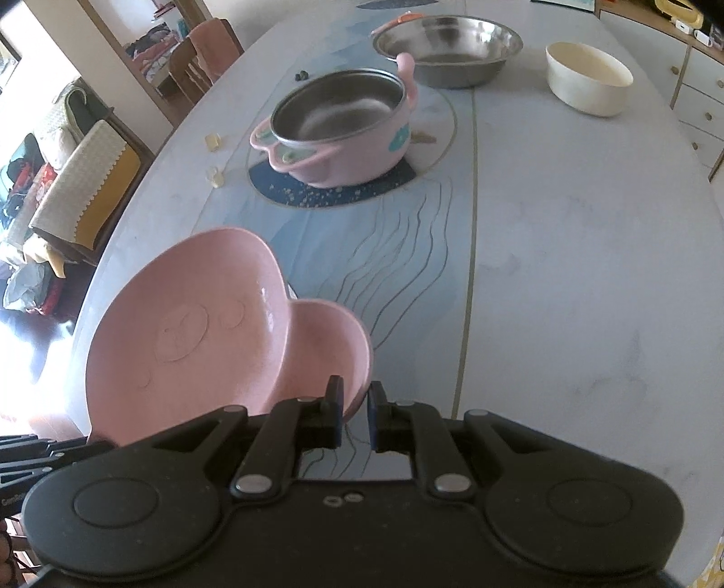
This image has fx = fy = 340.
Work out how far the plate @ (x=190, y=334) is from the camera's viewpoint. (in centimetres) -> 20.2
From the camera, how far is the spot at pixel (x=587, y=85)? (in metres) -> 0.231
